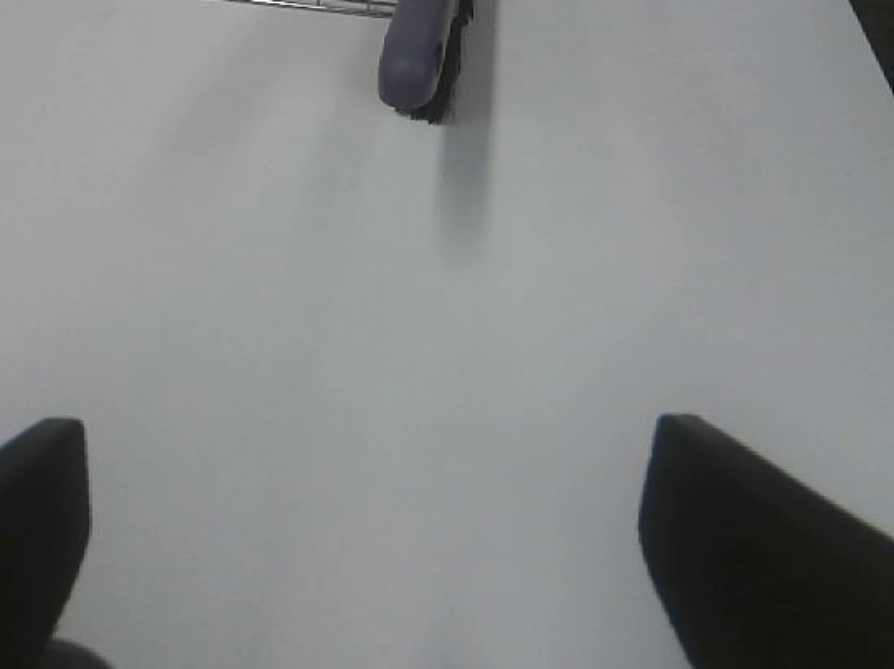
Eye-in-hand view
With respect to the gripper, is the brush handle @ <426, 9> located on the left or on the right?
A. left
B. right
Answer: B
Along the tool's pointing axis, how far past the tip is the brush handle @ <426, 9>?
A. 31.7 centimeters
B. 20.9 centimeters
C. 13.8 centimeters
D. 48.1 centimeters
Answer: A
